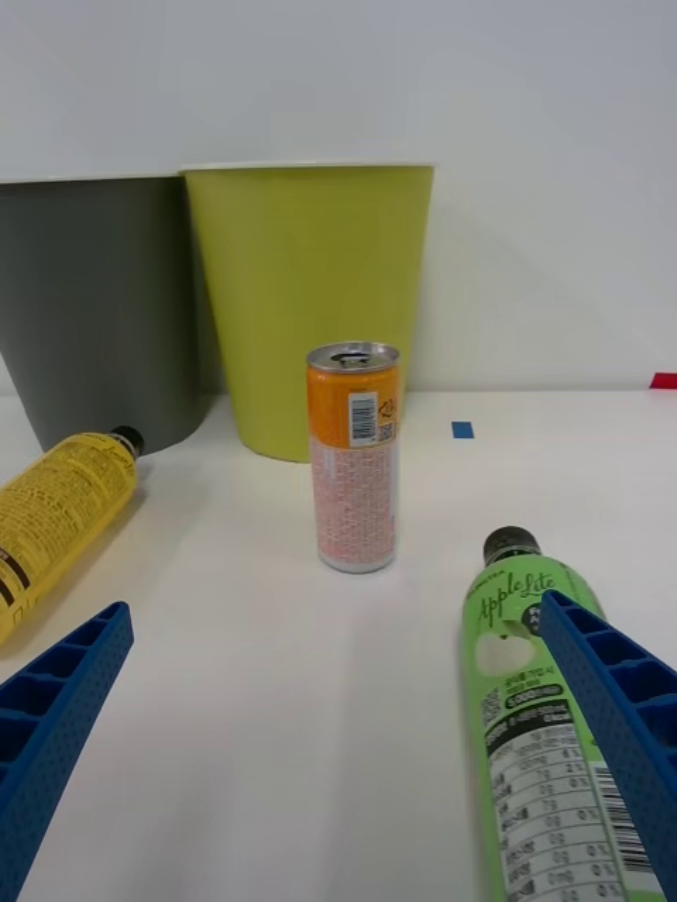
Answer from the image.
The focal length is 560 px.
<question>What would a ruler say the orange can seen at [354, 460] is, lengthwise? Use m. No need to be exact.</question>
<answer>about 0.14 meters</answer>
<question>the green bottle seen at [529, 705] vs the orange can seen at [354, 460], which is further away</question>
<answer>the orange can</answer>
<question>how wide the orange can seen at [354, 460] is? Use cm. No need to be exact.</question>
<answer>about 5 centimeters</answer>
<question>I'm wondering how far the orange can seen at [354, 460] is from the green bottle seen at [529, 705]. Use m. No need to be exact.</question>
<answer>about 0.15 meters</answer>
